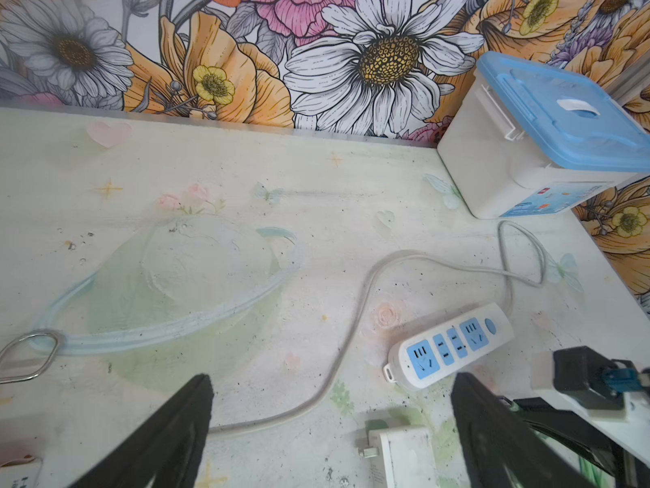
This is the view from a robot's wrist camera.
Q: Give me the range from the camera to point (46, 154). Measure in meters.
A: 0.361
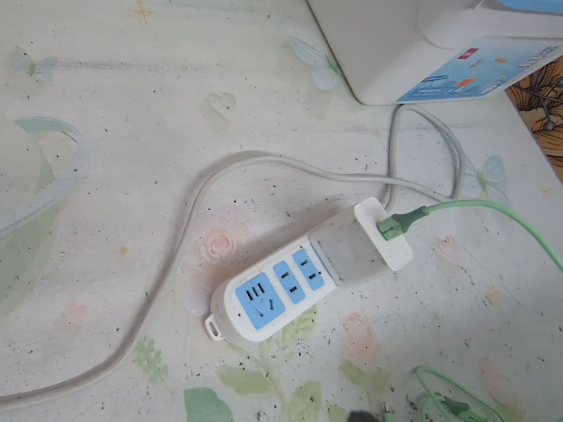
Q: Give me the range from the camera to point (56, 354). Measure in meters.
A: 0.238
